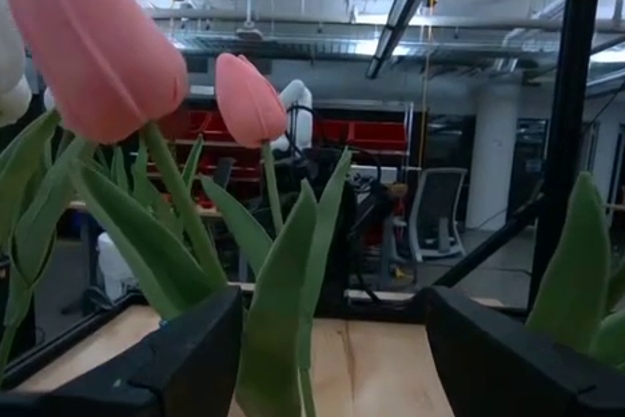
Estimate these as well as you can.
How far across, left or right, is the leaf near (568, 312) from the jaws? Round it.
The arm's lateral step to align the jaws with the leaf near (568, 312) is 5 centimetres right.
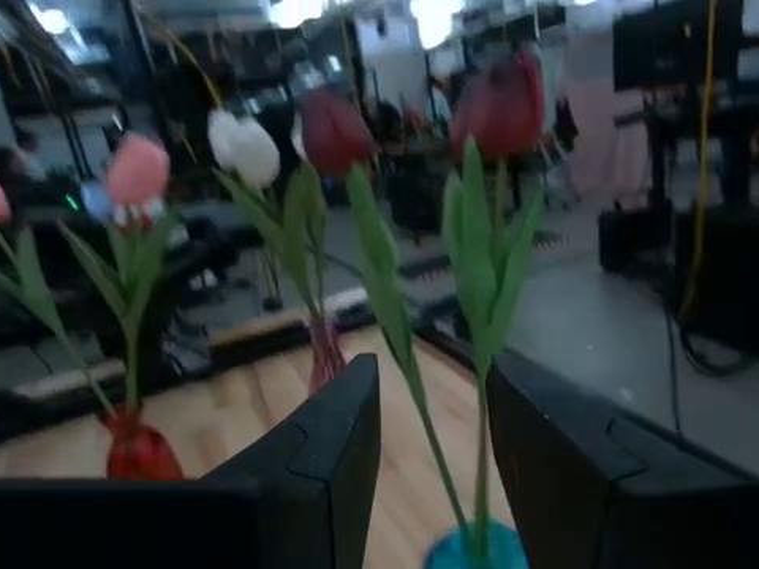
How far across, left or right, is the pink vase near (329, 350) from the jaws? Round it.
The arm's lateral step to align the jaws with the pink vase near (329, 350) is 7 centimetres left.
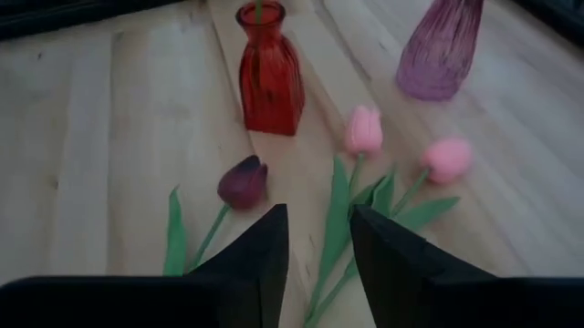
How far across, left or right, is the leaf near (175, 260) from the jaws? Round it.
The arm's lateral step to align the jaws with the leaf near (175, 260) is 10 centimetres left.
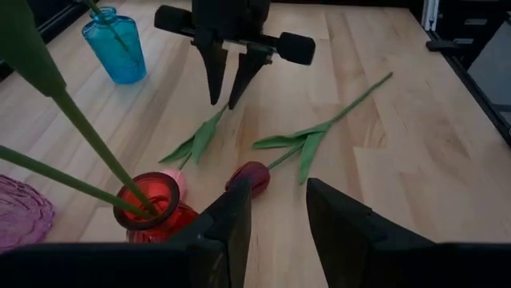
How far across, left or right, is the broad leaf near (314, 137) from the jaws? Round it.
The arm's lateral step to align the jaws with the broad leaf near (314, 137) is 6 centimetres right.
